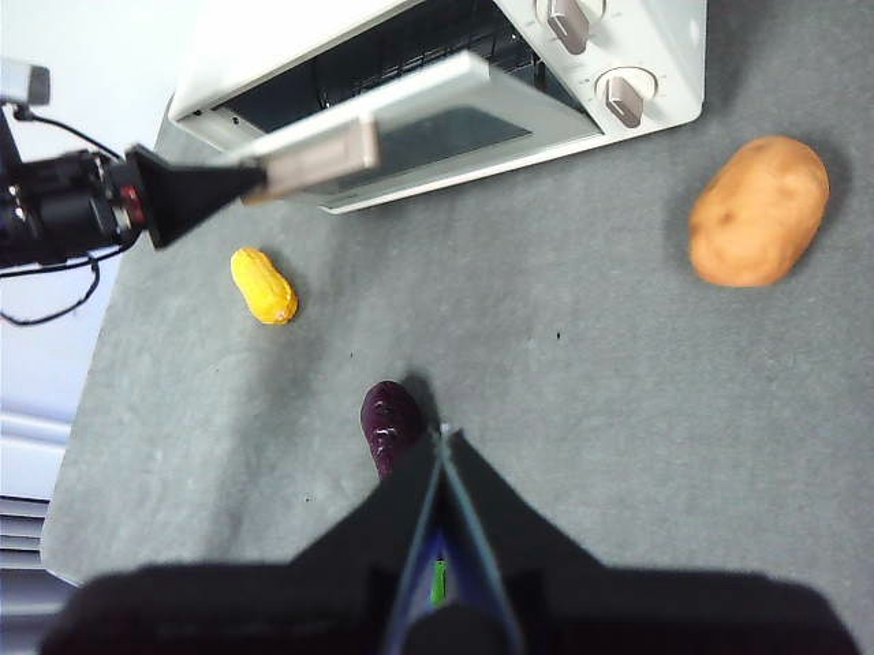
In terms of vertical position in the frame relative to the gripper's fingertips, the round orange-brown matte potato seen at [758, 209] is further up.
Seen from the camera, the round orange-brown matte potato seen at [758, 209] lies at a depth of 336 millimeters.
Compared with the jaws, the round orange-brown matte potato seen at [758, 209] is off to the right.
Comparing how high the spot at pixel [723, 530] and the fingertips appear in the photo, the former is lower.
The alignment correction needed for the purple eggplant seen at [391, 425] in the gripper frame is 43 millimeters to the left and 170 millimeters down.
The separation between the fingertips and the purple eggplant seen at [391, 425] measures 345 millimeters.
